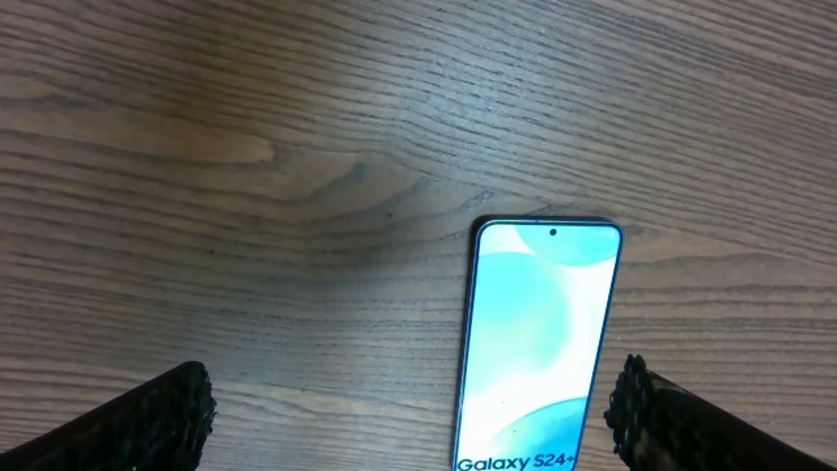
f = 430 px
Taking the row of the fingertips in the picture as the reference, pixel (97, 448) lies below it.
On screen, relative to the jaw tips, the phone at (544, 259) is higher.
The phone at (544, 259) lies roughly 12.9 centimetres from the fingertips.
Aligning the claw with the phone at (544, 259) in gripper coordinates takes 6.1 centimetres right and 2.9 centimetres down.
